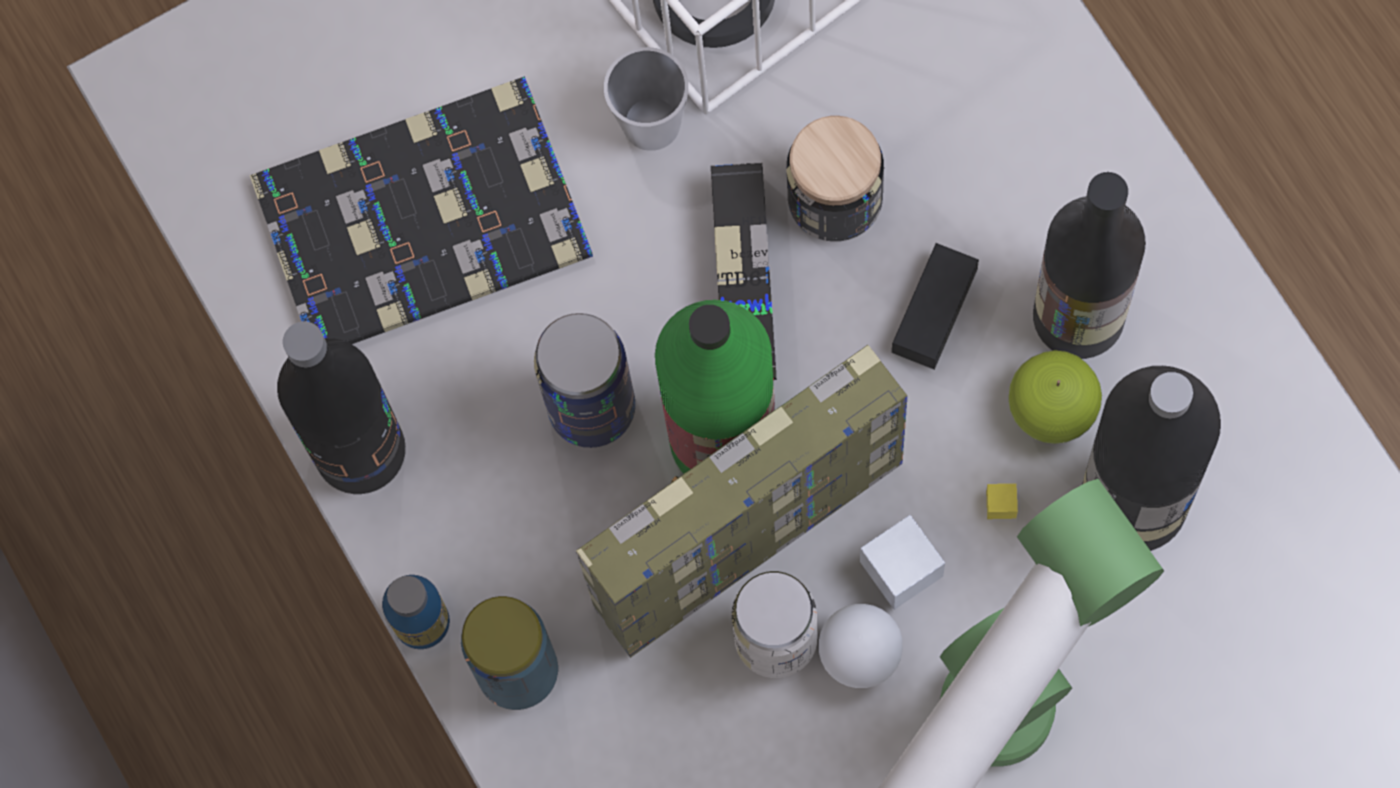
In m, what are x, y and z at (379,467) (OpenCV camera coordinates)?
(-0.257, 0.059, 2.645)

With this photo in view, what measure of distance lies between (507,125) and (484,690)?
1.605 feet

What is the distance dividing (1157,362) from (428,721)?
3.265 feet

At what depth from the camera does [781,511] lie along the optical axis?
100.37 inches

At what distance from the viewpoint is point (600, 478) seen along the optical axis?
2690mm

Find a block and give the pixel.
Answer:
[902,562]

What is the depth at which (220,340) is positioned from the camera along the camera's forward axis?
348.3 centimetres

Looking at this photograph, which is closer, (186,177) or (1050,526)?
(1050,526)

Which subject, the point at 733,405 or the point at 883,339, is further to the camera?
the point at 883,339

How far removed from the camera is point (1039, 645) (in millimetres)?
2218

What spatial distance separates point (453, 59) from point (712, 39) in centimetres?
22.2

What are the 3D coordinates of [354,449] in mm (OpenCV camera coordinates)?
(-270, 43, 2571)

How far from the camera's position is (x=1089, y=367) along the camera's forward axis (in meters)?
2.647

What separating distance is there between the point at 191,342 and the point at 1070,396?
47.19 inches

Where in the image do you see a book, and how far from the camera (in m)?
(421, 215), 2.747 m

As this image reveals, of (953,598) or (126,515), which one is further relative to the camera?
(126,515)

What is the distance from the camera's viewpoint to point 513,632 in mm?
2515

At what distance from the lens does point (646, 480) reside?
2.688 m

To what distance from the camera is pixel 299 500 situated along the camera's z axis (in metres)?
3.431
